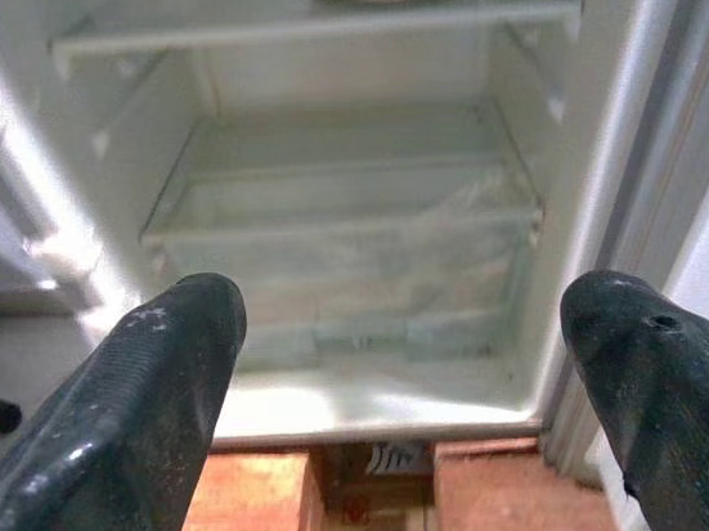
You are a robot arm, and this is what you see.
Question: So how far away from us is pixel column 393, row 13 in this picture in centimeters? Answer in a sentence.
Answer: Pixel column 393, row 13 appears at a camera distance of 37.2 centimeters.

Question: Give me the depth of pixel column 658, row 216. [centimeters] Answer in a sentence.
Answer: The picture puts pixel column 658, row 216 at a depth of 32.2 centimeters.

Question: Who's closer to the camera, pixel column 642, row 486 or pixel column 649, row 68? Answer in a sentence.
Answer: Of pixel column 649, row 68 and pixel column 642, row 486, the one nearer the lens is pixel column 642, row 486.

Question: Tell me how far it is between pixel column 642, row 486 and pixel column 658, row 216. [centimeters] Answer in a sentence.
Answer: Pixel column 642, row 486 and pixel column 658, row 216 are 29.5 centimeters apart.

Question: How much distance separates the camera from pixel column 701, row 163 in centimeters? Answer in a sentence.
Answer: In camera coordinates, pixel column 701, row 163 has a depth of 28.8 centimeters.

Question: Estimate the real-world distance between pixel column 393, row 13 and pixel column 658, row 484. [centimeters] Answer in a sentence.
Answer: The distance separating pixel column 393, row 13 and pixel column 658, row 484 is roughly 36.6 centimeters.

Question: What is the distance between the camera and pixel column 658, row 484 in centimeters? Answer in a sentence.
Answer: In camera coordinates, pixel column 658, row 484 has a depth of 7.2 centimeters.

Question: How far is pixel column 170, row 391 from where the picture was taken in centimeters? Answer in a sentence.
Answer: The estimated depth of pixel column 170, row 391 from the camera is 6.9 centimeters.

